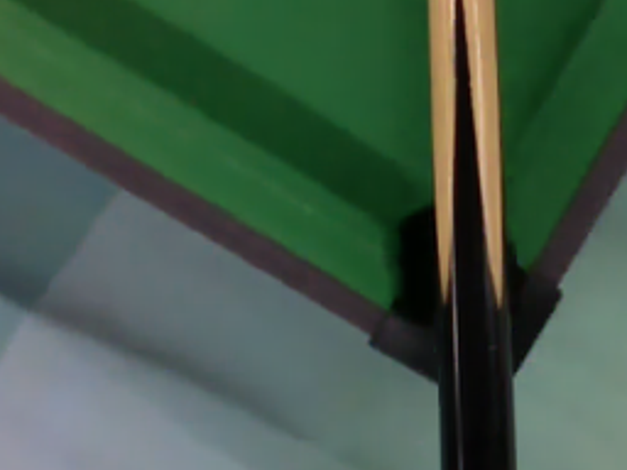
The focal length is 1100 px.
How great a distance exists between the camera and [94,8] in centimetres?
32.3

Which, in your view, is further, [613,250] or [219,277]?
[219,277]

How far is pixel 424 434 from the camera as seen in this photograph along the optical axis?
1.230 ft

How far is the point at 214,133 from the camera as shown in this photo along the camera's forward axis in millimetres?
307

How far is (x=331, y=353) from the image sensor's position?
1.241ft

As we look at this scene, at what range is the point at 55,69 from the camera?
31.2 cm

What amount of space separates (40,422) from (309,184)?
0.15 meters

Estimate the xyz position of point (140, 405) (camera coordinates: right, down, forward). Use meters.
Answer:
(-0.058, 0.058, 0.392)

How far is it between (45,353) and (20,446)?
1.33 inches

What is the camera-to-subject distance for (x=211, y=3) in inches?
12.52

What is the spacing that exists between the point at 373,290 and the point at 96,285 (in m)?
0.13

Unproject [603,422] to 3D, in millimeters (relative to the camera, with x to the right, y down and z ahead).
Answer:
(97, 64, 364)

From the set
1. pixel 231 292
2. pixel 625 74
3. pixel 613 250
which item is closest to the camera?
pixel 625 74

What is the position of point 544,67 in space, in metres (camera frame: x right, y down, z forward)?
(0.064, -0.047, 0.301)

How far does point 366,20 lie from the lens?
1.020 ft

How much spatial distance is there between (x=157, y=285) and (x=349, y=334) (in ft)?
0.22

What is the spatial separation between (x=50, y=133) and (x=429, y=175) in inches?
4.06

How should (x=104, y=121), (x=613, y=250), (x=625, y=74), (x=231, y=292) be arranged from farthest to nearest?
(x=231, y=292) > (x=613, y=250) > (x=104, y=121) > (x=625, y=74)

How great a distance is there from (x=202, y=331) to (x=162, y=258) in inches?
1.10

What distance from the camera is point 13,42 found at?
313 mm

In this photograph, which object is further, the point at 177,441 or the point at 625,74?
the point at 177,441

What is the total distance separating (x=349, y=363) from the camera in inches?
14.86

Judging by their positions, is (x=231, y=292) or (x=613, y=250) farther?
(x=231, y=292)
